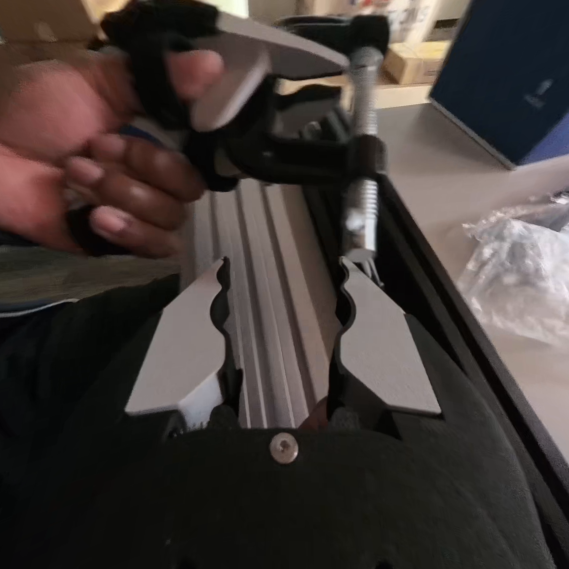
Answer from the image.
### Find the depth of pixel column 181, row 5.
11.5 cm.

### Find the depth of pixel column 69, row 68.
11.3 cm.

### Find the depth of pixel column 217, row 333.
8.3 cm.

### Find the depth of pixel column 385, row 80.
184.9 cm.

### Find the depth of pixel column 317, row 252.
27.2 cm.

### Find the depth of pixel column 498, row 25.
30.6 cm.

